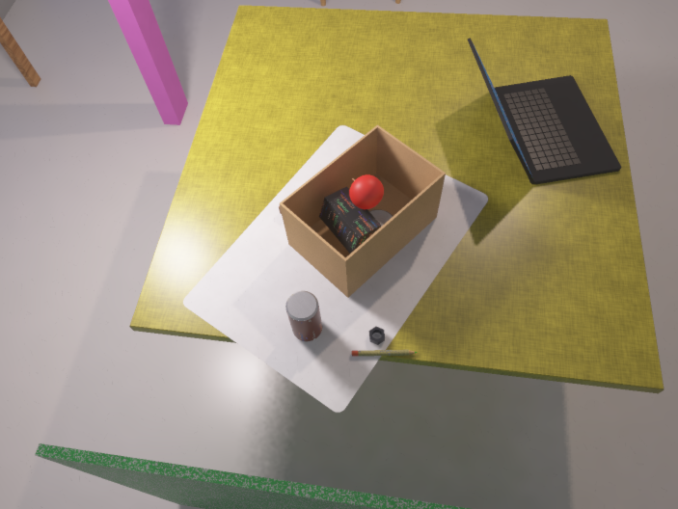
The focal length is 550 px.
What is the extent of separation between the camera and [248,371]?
1.873m

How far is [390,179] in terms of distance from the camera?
1.366 meters

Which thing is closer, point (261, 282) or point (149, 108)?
point (261, 282)

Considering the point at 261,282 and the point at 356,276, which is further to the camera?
the point at 261,282

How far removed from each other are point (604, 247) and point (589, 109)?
16.28 inches

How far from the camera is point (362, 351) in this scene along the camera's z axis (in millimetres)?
1155

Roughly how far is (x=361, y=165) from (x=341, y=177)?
0.065m

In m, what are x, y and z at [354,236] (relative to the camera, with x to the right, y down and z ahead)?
(0.033, -0.038, 1.184)

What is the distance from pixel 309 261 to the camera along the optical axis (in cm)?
127.2

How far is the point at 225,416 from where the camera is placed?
1.799 metres

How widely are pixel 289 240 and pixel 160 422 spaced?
0.917 m

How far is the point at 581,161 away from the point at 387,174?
480mm

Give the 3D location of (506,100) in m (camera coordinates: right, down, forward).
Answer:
(0.448, -0.411, 1.485)

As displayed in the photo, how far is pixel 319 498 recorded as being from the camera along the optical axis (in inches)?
34.90

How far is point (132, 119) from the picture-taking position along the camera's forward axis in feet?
8.150

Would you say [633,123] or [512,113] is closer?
[512,113]

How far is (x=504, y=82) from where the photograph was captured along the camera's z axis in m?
1.536
